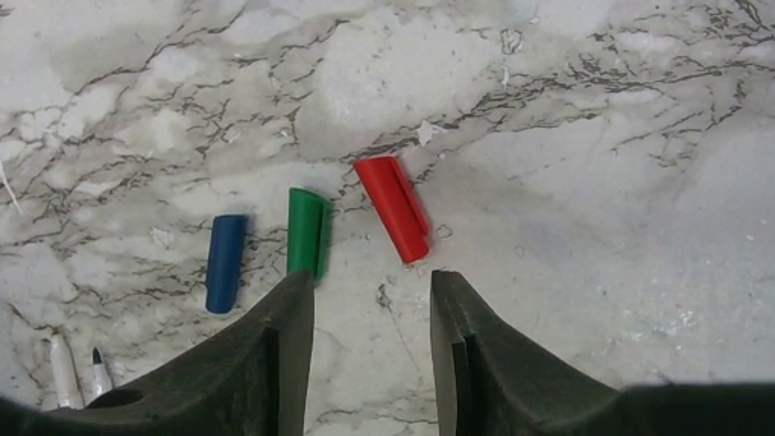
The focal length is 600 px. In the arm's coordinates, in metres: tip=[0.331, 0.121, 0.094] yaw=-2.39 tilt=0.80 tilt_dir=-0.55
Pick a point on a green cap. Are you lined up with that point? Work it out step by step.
Green cap: pixel (310, 211)
Going straight down, the gripper lands at: (430, 234)
Error right in the picture ≈ -0.045 m
Error up in the picture ≈ 0.008 m
Picture right, in the arm's axes = (cos(yaw), sin(yaw)) = (cos(-2.39), sin(-2.39)) = (-0.731, -0.683)
Picture up, in the arm's axes = (-sin(yaw), cos(yaw)) = (0.683, -0.731)
Move = error right * picture right + error up * picture up = -0.045 * (-0.731, -0.683) + 0.008 * (0.683, -0.731) = (0.038, 0.025) m
New position = tip + move = (0.331, 0.121) + (0.038, 0.025) = (0.369, 0.146) m
Distance to move = sqrt(0.038^2 + 0.025^2) = 0.045 m
Lined up (within 0.02 m)? 0.045 >= 0.02, so no
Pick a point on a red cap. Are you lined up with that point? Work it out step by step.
Red cap: pixel (382, 173)
Going straight down, the gripper lands at: (430, 234)
Error right in the picture ≈ -0.016 m
Error up in the picture ≈ 0.022 m
Picture right, in the arm's axes = (cos(yaw), sin(yaw)) = (cos(-2.39), sin(-2.39)) = (-0.731, -0.683)
Picture up, in the arm's axes = (-sin(yaw), cos(yaw)) = (0.683, -0.731)
Move = error right * picture right + error up * picture up = -0.016 * (-0.731, -0.683) + 0.022 * (0.683, -0.731) = (0.027, -0.005) m
New position = tip + move = (0.331, 0.121) + (0.027, -0.005) = (0.358, 0.116) m
Distance to move = sqrt(0.027^2 + (-0.005)^2) = 0.027 m
Lined up (within 0.02 m)? 0.027 >= 0.02, so no
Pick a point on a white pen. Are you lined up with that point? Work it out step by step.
White pen: pixel (64, 371)
Going straight down, the gripper lands at: (430, 234)
Error right in the picture ≈ -0.168 m
Error up in the picture ≈ -0.069 m
Picture right, in the arm's axes = (cos(yaw), sin(yaw)) = (cos(-2.39), sin(-2.39)) = (-0.731, -0.683)
Picture up, in the arm's axes = (-sin(yaw), cos(yaw)) = (0.683, -0.731)
Move = error right * picture right + error up * picture up = -0.168 * (-0.731, -0.683) + (-0.069) * (0.683, -0.731) = (0.076, 0.165) m
New position = tip + move = (0.331, 0.121) + (0.076, 0.165) = (0.407, 0.286) m
Distance to move = sqrt(0.076^2 + 0.165^2) = 0.182 m
Lined up (within 0.02 m)? 0.182 >= 0.02, so no
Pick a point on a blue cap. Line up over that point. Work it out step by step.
Blue cap: pixel (230, 228)
Going straight down, the gripper lands at: (430, 234)
Error right in the picture ≈ -0.078 m
Error up in the picture ≈ 0.000 m
Picture right, in the arm's axes = (cos(yaw), sin(yaw)) = (cos(-2.39), sin(-2.39)) = (-0.731, -0.683)
Picture up, in the arm's axes = (-sin(yaw), cos(yaw)) = (0.683, -0.731)
Move = error right * picture right + error up * picture up = -0.078 * (-0.731, -0.683) + 0.000 * (0.683, -0.731) = (0.057, 0.053) m
New position = tip + move = (0.331, 0.121) + (0.057, 0.053) = (0.388, 0.174) m
Distance to move = sqrt(0.057^2 + 0.053^2) = 0.078 m
Lined up before moving (within 0.02 m)? 0.078 >= 0.02, so no
